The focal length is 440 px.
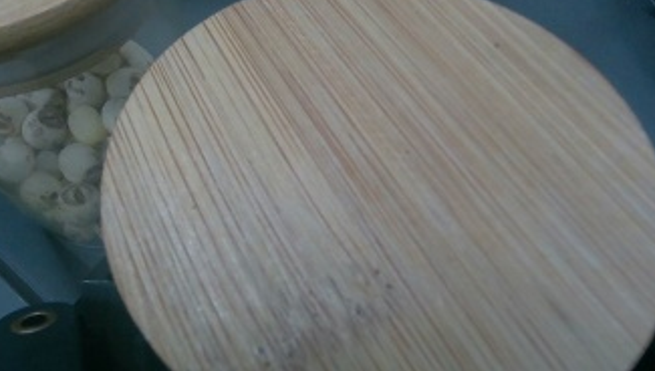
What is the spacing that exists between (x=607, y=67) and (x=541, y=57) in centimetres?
13.9

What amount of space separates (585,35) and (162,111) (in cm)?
19.3

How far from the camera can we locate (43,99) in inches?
3.16

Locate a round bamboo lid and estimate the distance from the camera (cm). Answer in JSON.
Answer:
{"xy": [385, 204], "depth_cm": 6.4}

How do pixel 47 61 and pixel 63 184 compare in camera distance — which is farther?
pixel 63 184

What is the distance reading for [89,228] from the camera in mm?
123

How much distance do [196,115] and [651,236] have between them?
0.226 feet

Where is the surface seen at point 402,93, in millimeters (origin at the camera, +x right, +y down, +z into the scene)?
(12, -15, 71)

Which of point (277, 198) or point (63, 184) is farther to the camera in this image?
point (63, 184)

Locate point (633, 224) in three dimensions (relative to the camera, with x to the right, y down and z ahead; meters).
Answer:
(0.043, 0.006, 0.063)

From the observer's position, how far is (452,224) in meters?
0.063

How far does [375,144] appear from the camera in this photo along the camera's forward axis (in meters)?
0.067

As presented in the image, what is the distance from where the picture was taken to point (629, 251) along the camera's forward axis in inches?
2.44

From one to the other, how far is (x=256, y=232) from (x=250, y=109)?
20 mm

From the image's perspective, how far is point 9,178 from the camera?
10.0 centimetres

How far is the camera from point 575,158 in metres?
0.067

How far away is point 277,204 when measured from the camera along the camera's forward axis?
0.209ft
